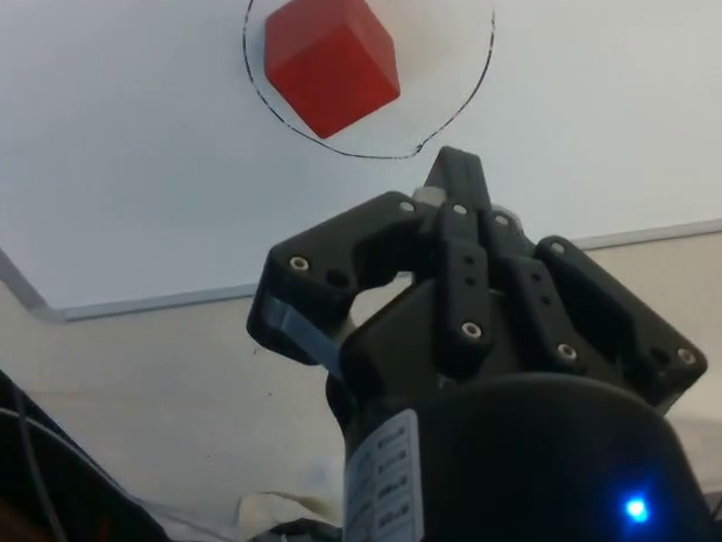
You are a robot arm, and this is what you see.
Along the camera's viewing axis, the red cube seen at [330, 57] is 32.0cm out.
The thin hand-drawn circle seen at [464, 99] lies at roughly 41.8cm from the camera.
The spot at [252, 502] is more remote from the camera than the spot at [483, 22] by 47.5cm.
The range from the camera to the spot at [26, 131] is 42.3cm.
